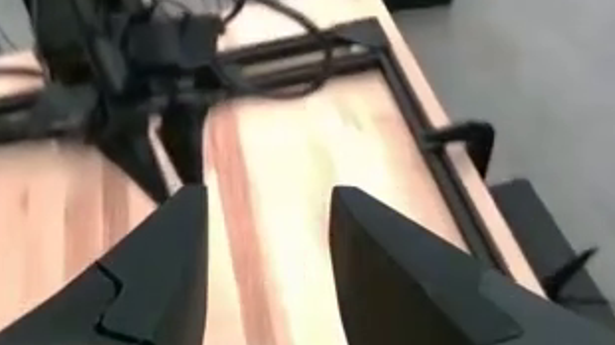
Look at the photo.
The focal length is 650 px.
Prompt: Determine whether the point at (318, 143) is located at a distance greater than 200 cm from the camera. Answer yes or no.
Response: no

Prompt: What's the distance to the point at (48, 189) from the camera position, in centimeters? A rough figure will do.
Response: 72 cm

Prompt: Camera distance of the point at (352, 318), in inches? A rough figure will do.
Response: 4 in

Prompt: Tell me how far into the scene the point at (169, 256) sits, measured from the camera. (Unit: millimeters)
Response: 77 mm

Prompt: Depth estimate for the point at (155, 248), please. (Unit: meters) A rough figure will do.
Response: 0.08 m

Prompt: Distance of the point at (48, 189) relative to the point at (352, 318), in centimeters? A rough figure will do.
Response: 70 cm

